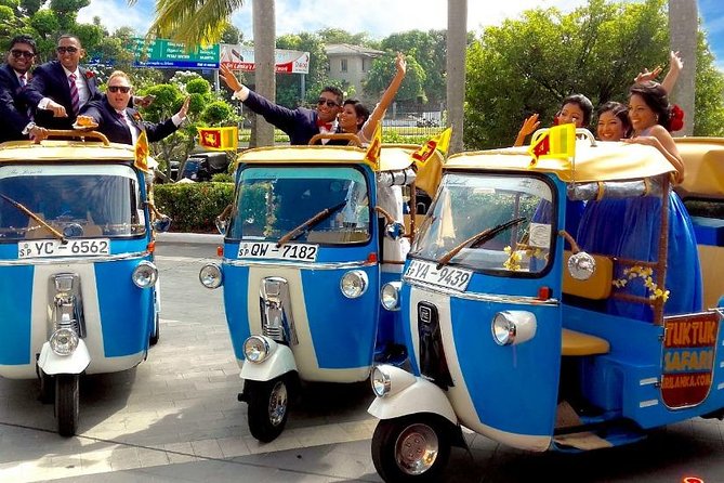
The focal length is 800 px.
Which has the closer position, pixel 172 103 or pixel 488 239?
pixel 488 239

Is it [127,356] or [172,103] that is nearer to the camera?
[127,356]

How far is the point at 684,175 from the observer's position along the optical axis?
5625mm

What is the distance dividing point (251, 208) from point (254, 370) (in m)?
1.25

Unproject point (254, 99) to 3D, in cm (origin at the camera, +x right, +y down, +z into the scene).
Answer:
(-90, -119, 671)

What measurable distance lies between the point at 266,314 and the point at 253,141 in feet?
29.3

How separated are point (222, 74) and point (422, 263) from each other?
2.95 m

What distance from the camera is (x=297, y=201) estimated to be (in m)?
5.84

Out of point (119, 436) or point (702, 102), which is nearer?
point (119, 436)

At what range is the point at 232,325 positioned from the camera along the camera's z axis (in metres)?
5.68

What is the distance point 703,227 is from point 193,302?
6.08 metres

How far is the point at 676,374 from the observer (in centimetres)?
473

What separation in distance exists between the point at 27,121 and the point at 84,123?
1.35 meters

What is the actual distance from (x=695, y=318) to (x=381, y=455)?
6.69 ft

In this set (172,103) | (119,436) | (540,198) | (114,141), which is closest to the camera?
(540,198)

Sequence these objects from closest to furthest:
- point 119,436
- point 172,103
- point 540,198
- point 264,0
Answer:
1. point 540,198
2. point 119,436
3. point 264,0
4. point 172,103

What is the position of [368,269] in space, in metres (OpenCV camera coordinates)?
(0.05, 0.19, 5.59)

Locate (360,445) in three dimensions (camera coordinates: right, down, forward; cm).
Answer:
(-1, 136, 533)

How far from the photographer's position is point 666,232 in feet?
15.1

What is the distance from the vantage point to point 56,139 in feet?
24.2

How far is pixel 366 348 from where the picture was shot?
5.68 m

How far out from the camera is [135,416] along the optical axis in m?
5.91

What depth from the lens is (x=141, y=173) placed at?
20.5 feet
